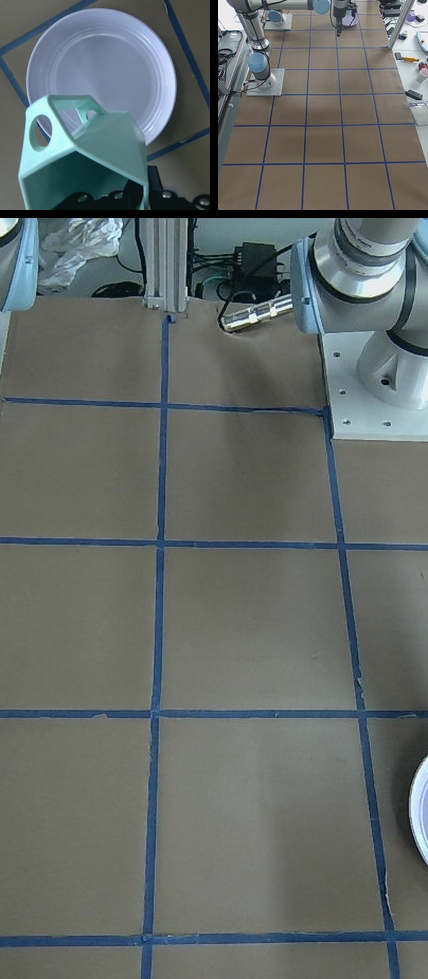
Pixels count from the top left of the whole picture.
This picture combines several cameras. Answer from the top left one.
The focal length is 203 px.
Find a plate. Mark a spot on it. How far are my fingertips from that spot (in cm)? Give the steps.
Where the fingertips would meet: pixel (142, 178), depth ≈ 16.0 cm
Plate: pixel (116, 65), depth ≈ 28.5 cm
Ahead = object depth - fingertip depth = 28.5 - 16.0 = 12.5 cm
Right of the fingertips ≈ -2.6 cm
Down from the fingertips ≈ -11.4 cm
Straight-line distance = sqrt(ahead^2 + right^2 + down^2) = sqrt(12.5^2 + (-2.6)^2 + (-11.4)^2) = 17.1 cm
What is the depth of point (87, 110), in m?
0.21
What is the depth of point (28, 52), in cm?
28.5
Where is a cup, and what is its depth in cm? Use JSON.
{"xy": [86, 161], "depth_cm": 19.6}
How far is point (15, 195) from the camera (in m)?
0.34
